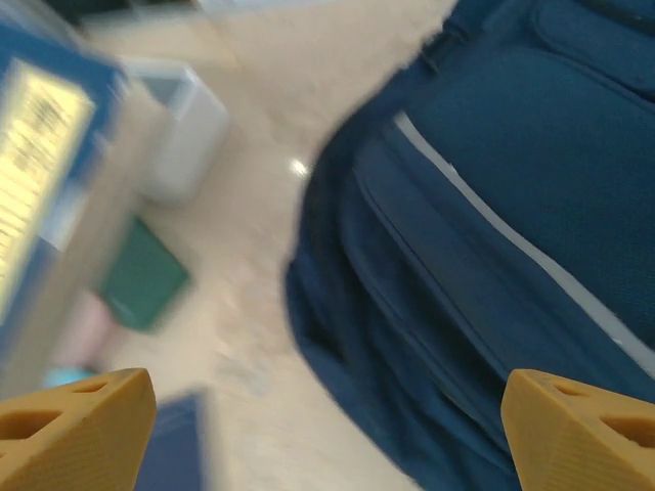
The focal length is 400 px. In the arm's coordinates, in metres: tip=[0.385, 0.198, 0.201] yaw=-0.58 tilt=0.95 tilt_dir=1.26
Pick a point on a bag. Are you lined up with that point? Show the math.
Bag: at (476, 235)
Going straight down, the gripper lands at: (419, 409)
Offset right in the picture ≈ 0.041 m
Offset up in the picture ≈ 0.087 m
Picture right, in the arm's axes = (cos(yaw), sin(yaw)) = (cos(-0.58), sin(-0.58)) = (0.836, -0.548)
Picture up, in the arm's axes = (-sin(yaw), cos(yaw)) = (0.548, 0.836)
Move = offset right × picture right + offset up × picture up = 0.041 × (0.836, -0.548) + 0.087 × (0.548, 0.836) = (0.082, 0.050) m
Goal = tip + move = (0.385, 0.198) + (0.082, 0.050) = (0.467, 0.248) m
Distance to move = √(0.082² + 0.050²) = 0.096 m
Lined up (within 0.02 m)? 0.096 ≥ 0.02, so no
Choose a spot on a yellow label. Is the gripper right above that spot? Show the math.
Yellow label: at (46, 109)
Going straight down, the gripper lands at: (419, 409)
Offset right in the picture ≈ -0.113 m
Offset up in the picture ≈ 0.107 m
Picture right, in the arm's axes = (cos(yaw), sin(yaw)) = (cos(-0.58), sin(-0.58)) = (0.836, -0.548)
Picture up, in the arm's axes = (-sin(yaw), cos(yaw)) = (0.548, 0.836)
Move = offset right × picture right + offset up × picture up = -0.113 × (0.836, -0.548) + 0.107 × (0.548, 0.836) = (-0.036, 0.151) m
Goal = tip + move = (0.385, 0.198) + (-0.036, 0.151) = (0.349, 0.349) m
Distance to move = √((-0.036)² + 0.151²) = 0.155 m
Lined up (within 0.02 m)? 0.155 ≥ 0.02, so no
